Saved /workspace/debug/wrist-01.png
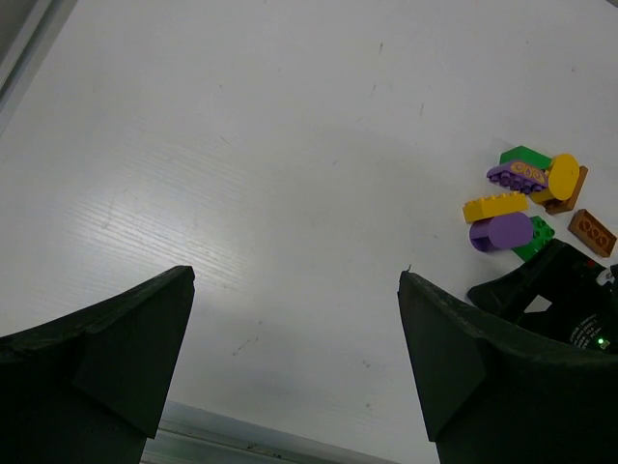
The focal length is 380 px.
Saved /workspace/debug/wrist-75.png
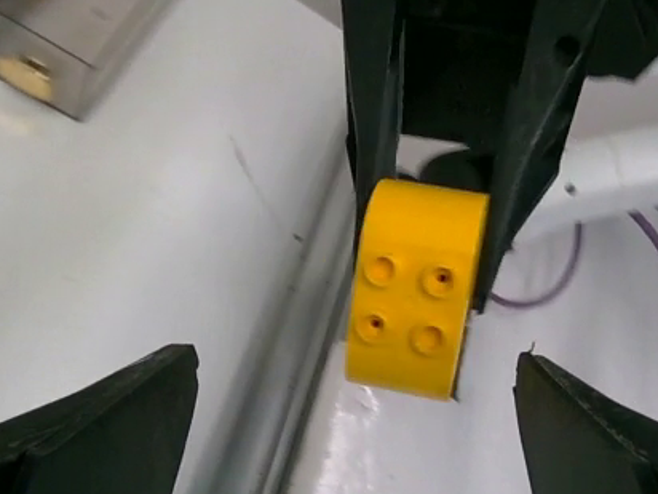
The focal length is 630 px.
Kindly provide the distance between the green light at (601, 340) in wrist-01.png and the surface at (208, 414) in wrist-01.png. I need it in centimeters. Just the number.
32.8
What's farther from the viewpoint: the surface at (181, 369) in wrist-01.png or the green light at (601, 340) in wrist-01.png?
surface at (181, 369) in wrist-01.png
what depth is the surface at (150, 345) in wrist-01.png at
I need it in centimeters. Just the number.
11.2
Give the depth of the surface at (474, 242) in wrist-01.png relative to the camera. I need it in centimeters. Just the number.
43.5
